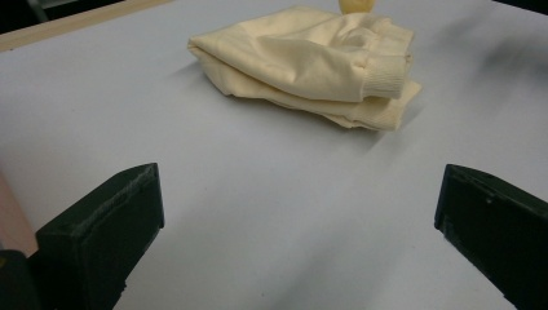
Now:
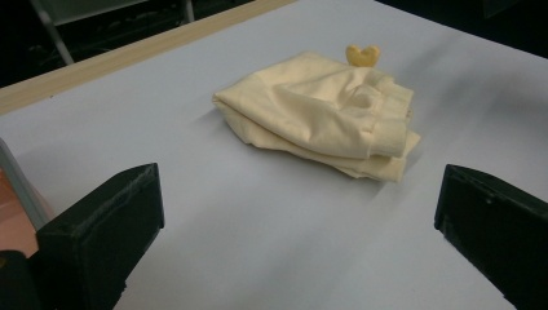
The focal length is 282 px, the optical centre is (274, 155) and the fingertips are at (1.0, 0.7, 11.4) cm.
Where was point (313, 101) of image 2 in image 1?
[299, 42]
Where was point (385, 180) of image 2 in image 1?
[382, 128]
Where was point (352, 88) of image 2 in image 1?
[344, 33]
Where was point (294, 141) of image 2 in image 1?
[277, 85]
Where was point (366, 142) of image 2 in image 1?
[358, 78]
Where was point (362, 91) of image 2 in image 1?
[356, 33]
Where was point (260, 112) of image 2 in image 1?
[239, 55]
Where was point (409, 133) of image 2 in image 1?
[408, 80]
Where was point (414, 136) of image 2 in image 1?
[414, 85]
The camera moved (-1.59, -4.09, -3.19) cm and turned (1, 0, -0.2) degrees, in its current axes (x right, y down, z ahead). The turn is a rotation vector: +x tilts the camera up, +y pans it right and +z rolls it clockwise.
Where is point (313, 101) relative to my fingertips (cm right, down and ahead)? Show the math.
In image 1: (299, 42)
Lens distortion: small
With the camera's turn undone = (299, 42) rotated by (-1, 0, 0.2) degrees = (299, 48)
Shift in y = 48 - 101 = -53 px
Pixels from centre = 48 - 155 = -107 px
Depth = (focal length * move down - pixels from centre * move ahead) / shift = (282 * (-4.09) - (-107) * (-3.19)) / (-53) = (-1153.38 - 341.33) / (-53) = -1494.71 / (-53) = 28.2 cm
Right of the camera = (x - centre x) * depth / focal length = (313 - 274) * 28.2 / 282 = 3.9 cm
Down from the camera = (y - centre y) * depth / focal length = (101 - 155) * 28.2 / 282 = -5.4 cm
From the fingertips = (right, down, depth) - fingertips = (3.9, -5.4, 28.2) - (1.0, 0.7, 11.4) = (2.9, -6.1, 16.8) cm
Between the fingers? no
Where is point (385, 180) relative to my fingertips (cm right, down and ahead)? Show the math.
In image 1: (382, 128)
Lens distortion: small
With the camera's turn undone = (382, 128) rotated by (-1, 0, 0.2) degrees = (382, 133)
Shift in y = 133 - 180 = -47 px
Pixels from centre = 133 - 155 = -22 px
Depth = (focal length * move down - pixels from centre * move ahead) / shift = (282 * (-4.09) - (-22) * (-3.19)) / (-47) = (-1153.38 - 70.18) / (-47) = -1223.56 / (-47) = 26.0 cm
Right of the camera: about 10.4 cm
Down from the camera: about 2.3 cm
From the fingertips = (right, down, depth) - fingertips = (10.4, 2.3, 26.0) - (1.0, 0.7, 11.4) = (9.4, 1.6, 14.6) cm
Between the fingers? no
